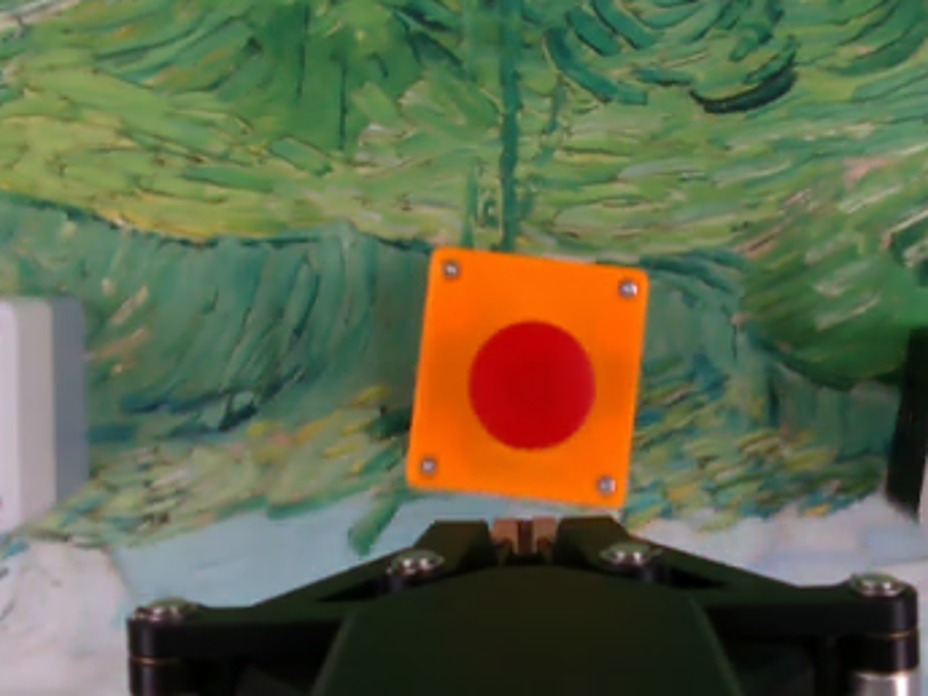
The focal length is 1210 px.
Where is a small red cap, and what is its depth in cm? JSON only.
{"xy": [530, 362], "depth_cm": 37.7}
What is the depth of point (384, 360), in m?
0.459
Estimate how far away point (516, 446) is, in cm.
37.6
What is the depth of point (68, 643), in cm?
45.0
